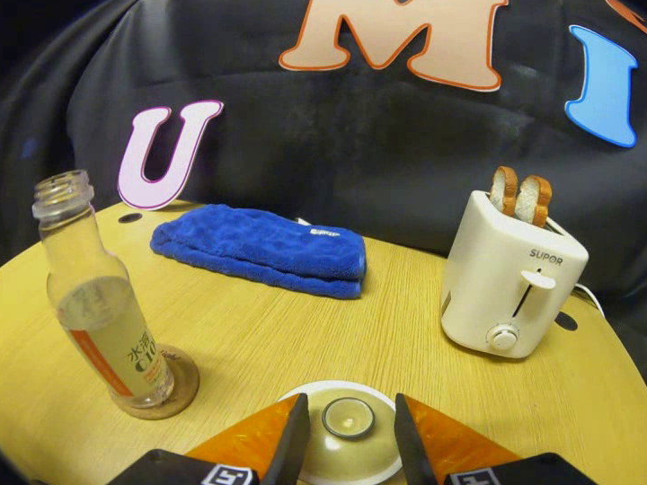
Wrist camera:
Is the spot at pixel [259, 479] nearer the camera than the spot at pixel [345, 257] is? Reply YES or NO.
YES
how far is the spot at pixel [510, 193] from the spot at pixel [213, 245] in real life
In centimetres, please.
41.9 centimeters
Please tell me whether the spot at pixel [537, 307] or the spot at pixel [367, 136] is farther from the camera.
the spot at pixel [367, 136]
need distance the spot at pixel [259, 479] to the spot at pixel [367, 136]
In centimetres, please.
53.8 centimeters
Would you say the spot at pixel [510, 193] is behind the spot at pixel [125, 363], depth-wise, from the camera's view? Reply YES or NO.
YES
Distance of the spot at pixel [213, 245] from the lens, in centimetres?
42.8 centimeters
Using depth, how far is the spot at pixel [345, 257] from the spot at pixel [125, 363], in centimetres?
30.6 centimeters
